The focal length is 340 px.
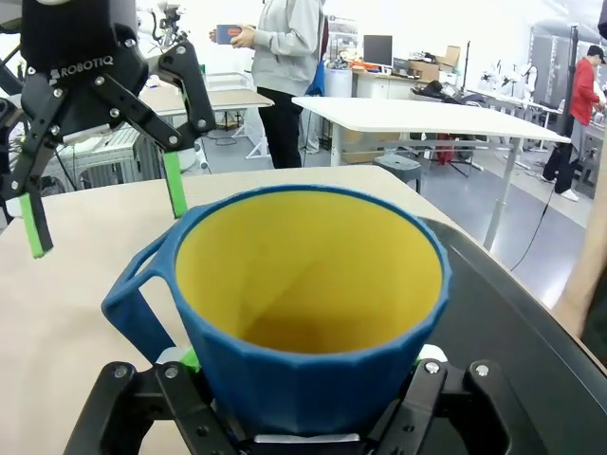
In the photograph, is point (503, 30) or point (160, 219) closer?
point (160, 219)

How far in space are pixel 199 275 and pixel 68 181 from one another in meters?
1.45

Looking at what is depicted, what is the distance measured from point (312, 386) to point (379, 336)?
0.06 m

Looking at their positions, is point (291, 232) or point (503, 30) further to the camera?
point (503, 30)

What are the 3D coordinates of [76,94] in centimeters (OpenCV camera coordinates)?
(-12.7, -7.9, 14.9)

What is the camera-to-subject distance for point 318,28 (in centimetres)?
122.1

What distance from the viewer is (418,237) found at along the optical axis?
107 mm

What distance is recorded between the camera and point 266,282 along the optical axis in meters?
0.14

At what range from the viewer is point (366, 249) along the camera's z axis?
0.12 metres

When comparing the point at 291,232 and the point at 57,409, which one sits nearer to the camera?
the point at 291,232

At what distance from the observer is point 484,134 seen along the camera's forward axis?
1.01 meters

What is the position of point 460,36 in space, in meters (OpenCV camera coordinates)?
(2.132, -2.728, 3.775)

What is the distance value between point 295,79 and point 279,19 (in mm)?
273

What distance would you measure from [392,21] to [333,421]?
4507mm

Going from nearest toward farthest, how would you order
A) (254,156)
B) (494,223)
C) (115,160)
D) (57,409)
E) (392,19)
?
(57,409) < (115,160) < (494,223) < (254,156) < (392,19)

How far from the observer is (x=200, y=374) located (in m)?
0.10

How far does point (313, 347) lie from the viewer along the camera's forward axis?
0.16 metres

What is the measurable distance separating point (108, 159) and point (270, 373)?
1.42m

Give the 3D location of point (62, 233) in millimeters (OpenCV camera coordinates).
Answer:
(-295, -3, 345)

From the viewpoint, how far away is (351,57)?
3.69 meters

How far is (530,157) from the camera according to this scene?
12.562 feet

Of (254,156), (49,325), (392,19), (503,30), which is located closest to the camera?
(49,325)

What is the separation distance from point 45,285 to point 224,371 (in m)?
0.30
